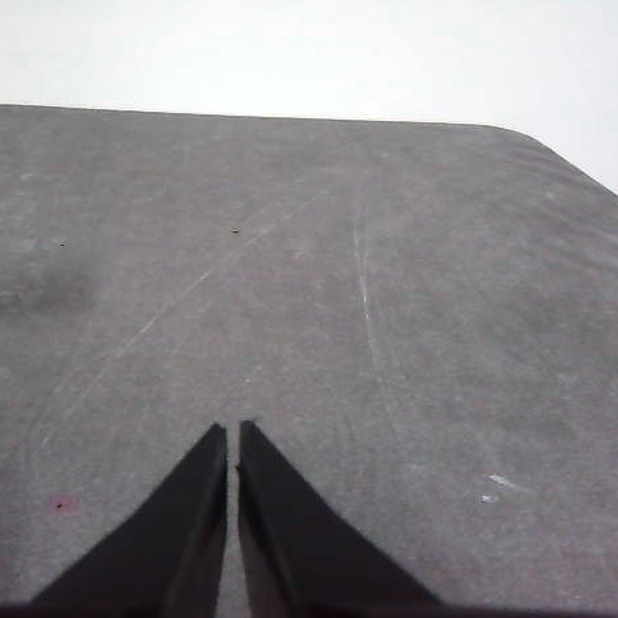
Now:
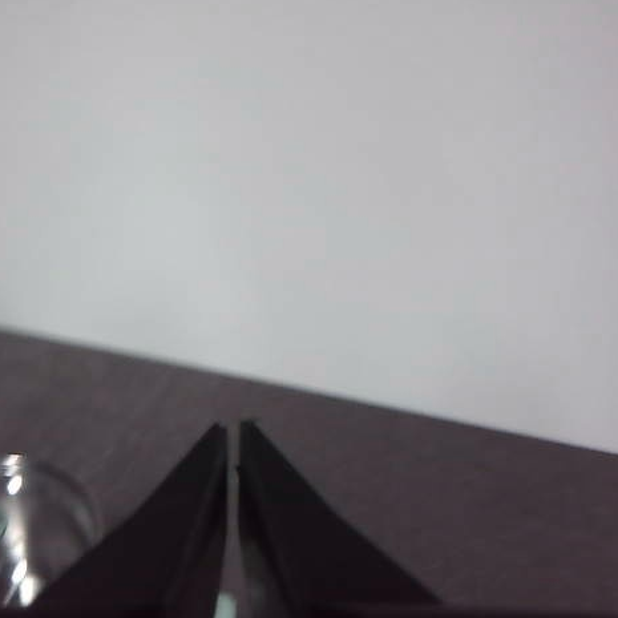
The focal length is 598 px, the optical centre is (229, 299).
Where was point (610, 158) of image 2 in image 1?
out of view
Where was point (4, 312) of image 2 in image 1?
out of view
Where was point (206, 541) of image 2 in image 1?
on the gripper
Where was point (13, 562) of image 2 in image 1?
out of view
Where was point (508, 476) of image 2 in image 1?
[300, 142]
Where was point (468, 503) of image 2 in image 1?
[265, 162]
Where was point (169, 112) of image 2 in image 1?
out of view
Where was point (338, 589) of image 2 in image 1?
on the gripper
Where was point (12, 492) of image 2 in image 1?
out of view
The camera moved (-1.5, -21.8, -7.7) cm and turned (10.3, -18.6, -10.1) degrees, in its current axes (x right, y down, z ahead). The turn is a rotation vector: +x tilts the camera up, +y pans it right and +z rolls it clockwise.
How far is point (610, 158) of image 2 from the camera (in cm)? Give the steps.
Same point in image 1: out of view, so can't triangulate
Estimated depth ≈ 59.8 cm
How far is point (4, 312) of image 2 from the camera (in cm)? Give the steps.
Same point in image 1: out of view, so can't triangulate
Estimated depth ≈ 88.8 cm
